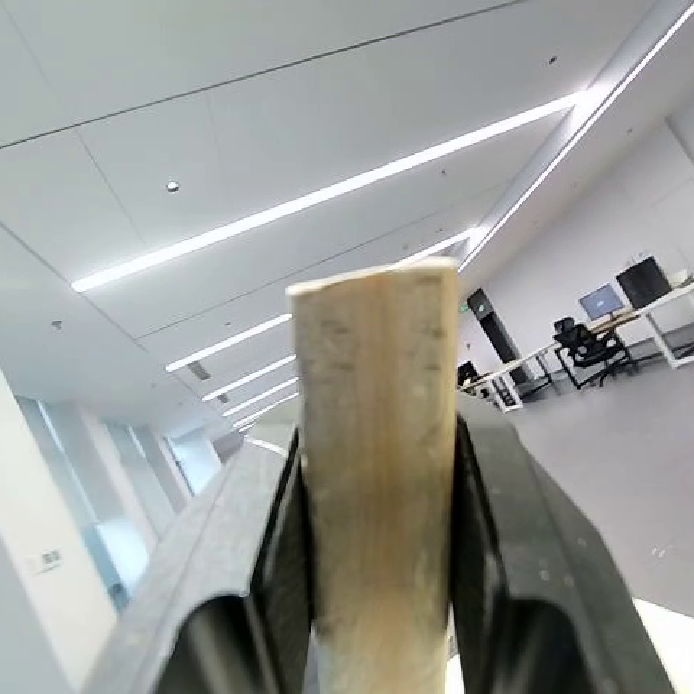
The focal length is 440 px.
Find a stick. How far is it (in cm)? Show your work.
Position in the image: (366, 362)
Edges: (302, 476), (451, 476)
Size in pixels = 451 − 302 = 149 px
Actual size ≈ 2.3 cm
Distance = focal length × actual size ÷ size in pixels = 440 × 2.3 ÷ 149 = 6.8 cm
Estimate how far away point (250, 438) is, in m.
0.072
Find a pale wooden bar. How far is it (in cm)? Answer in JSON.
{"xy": [373, 434], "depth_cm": 6.6}
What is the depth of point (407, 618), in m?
0.073
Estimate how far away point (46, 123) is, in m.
1.621
